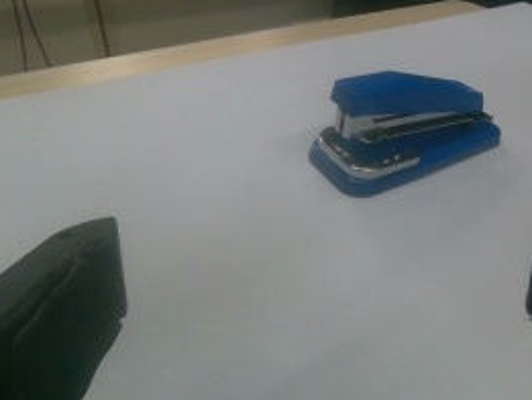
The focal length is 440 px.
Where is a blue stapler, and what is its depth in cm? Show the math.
Location: (414, 125)
Endpoints: (310, 154), (476, 92)
Apparent size = sqrt((476 - 310)^2 + (154 - 92)^2) = 177 px
Real size ≈ 11.8 cm
Distance from the camera = focal length * real size / apparent size = 440 * 11.8 / 177 = 29.3 cm
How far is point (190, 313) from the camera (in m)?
0.198
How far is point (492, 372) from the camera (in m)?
0.182
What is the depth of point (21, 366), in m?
0.060
